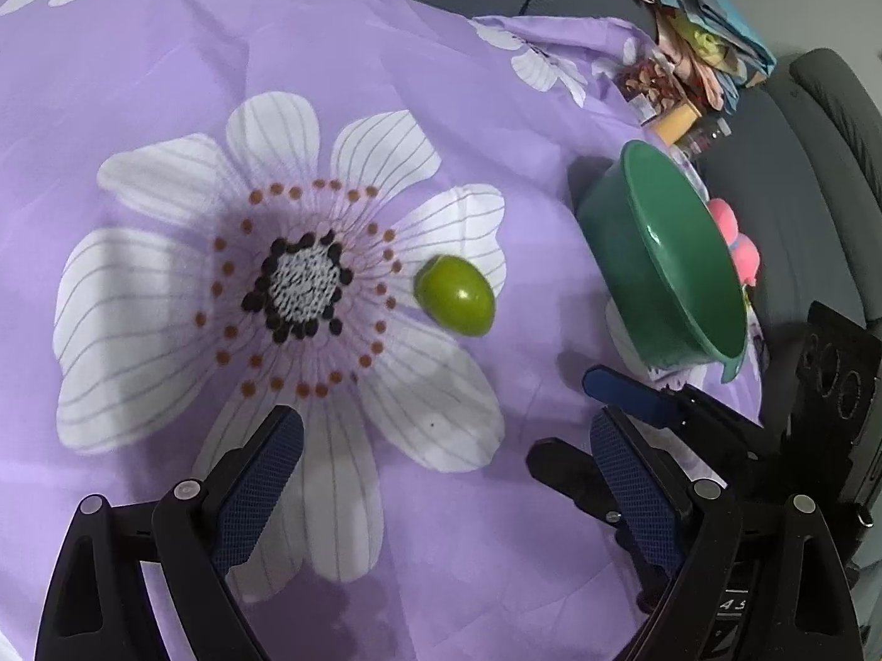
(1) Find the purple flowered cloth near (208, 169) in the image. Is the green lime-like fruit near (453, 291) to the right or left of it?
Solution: right
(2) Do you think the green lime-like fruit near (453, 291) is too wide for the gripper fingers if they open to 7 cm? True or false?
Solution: false
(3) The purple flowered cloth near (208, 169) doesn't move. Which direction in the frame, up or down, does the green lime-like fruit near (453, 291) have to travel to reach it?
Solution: up
